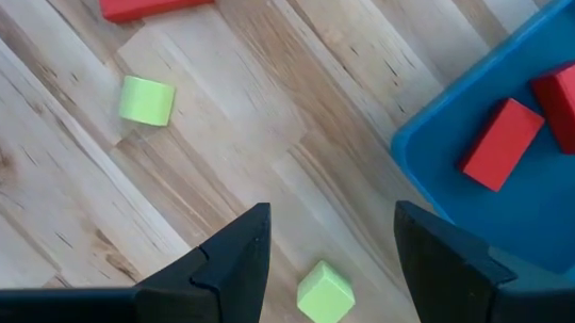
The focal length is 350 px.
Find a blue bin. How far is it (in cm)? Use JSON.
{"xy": [558, 217], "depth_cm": 26.1}
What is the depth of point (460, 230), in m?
0.08
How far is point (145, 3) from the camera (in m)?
0.24
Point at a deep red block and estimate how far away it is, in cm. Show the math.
Location: (492, 159)
Edges: (477, 180), (525, 108)
Apparent size = √((525 - 477)² + (180 - 108)²) = 87 px
Real size ≈ 5.9 cm
Depth = focal length × real size / apparent size = 350 × 5.9 / 87 = 23.7 cm
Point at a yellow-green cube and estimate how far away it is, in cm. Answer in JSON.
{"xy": [326, 300], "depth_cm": 23.6}
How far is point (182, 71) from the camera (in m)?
0.26
